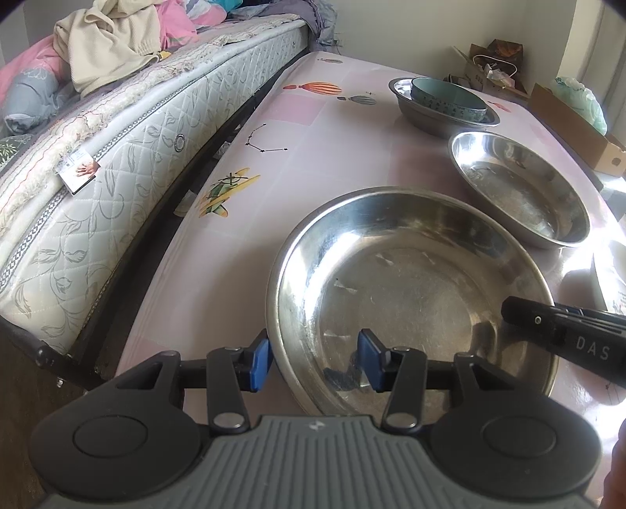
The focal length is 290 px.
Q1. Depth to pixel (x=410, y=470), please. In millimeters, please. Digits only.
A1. 45

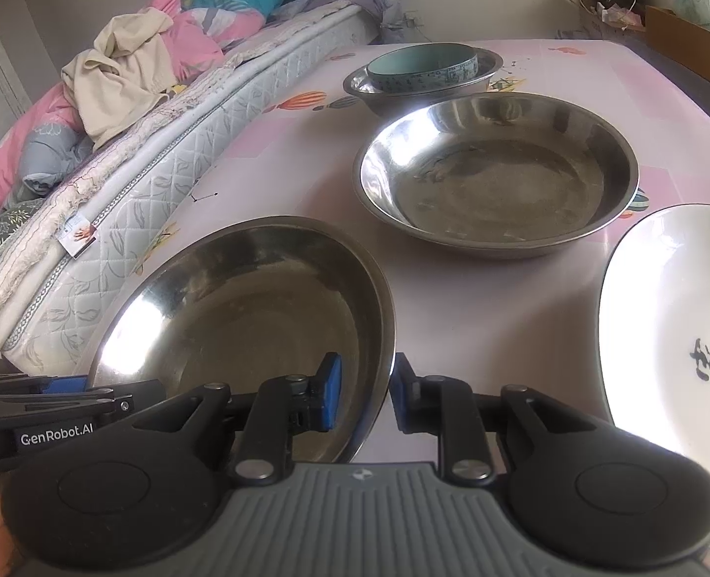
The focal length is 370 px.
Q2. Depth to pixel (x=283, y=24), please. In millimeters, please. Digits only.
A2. 1081

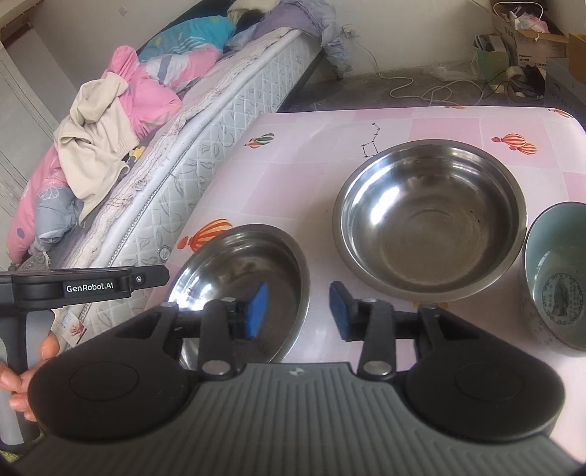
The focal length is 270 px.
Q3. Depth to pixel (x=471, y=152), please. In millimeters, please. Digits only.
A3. 217

